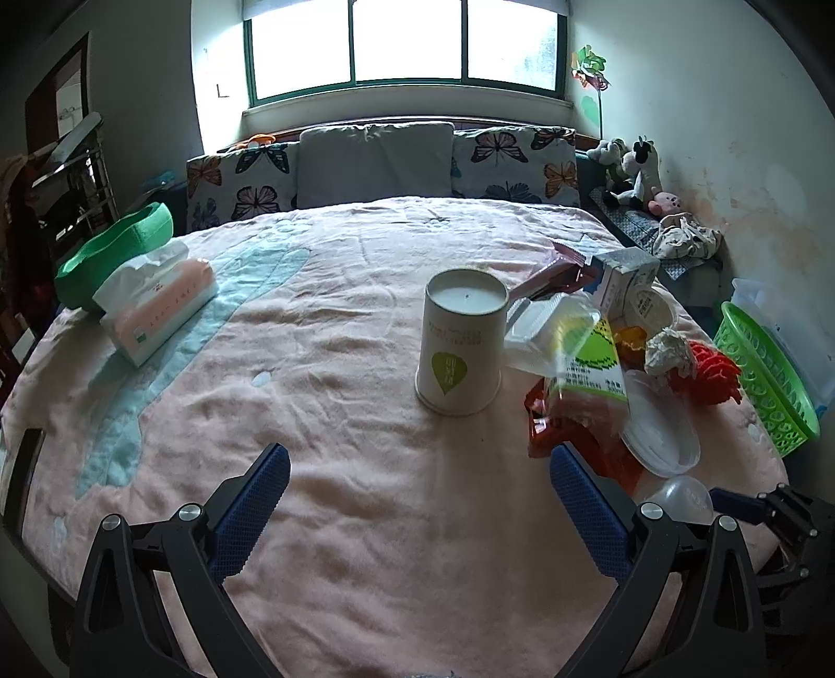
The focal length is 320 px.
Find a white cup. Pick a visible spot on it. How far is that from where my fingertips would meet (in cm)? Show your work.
Where the fingertips would meet: pixel (415, 438), depth ~ 13.1 cm
White cup: pixel (462, 339), depth ~ 19.0 cm
Ahead = object depth - fingertip depth = 19.0 - 13.1 = 5.9 cm
Right of the fingertips ~ 2.8 cm
Down from the fingertips ~ -4.4 cm
Straight-line distance = sqrt(ahead**2 + right**2 + down**2) = sqrt(5.9**2 + 2.8**2 + (-4.4)**2) = 7.9 cm
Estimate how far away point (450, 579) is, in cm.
14.7
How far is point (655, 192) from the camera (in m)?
0.925
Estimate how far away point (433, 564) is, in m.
0.154
